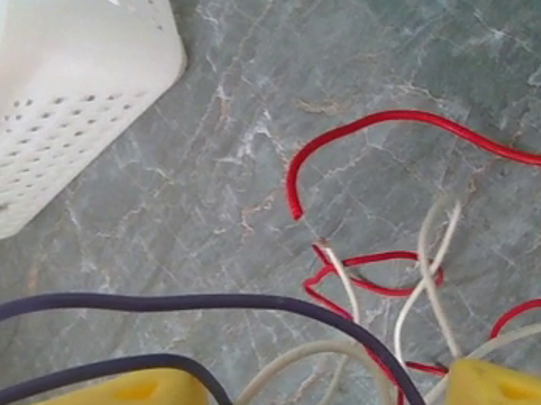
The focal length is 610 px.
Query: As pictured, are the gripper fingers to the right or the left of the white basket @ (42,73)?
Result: right
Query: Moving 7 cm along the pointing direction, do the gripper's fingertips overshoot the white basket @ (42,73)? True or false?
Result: false
